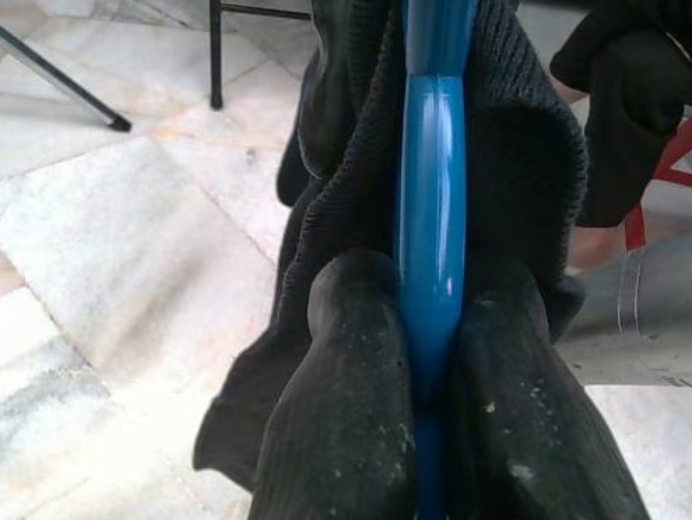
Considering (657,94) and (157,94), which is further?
(157,94)

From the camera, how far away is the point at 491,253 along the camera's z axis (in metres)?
0.096

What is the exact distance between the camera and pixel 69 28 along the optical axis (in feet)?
3.782

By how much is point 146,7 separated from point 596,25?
937 millimetres

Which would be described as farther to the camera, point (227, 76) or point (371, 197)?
point (227, 76)

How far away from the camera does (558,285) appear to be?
104 mm

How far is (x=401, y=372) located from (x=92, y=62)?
1231 millimetres

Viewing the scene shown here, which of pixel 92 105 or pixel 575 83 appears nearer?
pixel 575 83

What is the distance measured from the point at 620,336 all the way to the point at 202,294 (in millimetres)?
689

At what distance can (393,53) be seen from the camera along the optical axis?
9.1 centimetres

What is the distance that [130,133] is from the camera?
1040 mm

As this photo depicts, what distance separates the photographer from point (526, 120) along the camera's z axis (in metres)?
0.087

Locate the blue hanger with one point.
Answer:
(432, 186)

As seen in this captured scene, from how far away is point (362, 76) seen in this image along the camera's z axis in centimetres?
10.4

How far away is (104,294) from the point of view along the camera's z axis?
0.891m

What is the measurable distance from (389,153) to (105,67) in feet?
3.854

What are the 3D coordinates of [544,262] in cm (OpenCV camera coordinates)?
(3.7, 0.0, 10.1)

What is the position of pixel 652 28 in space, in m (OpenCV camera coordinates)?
(0.347, -0.262, 0.609)
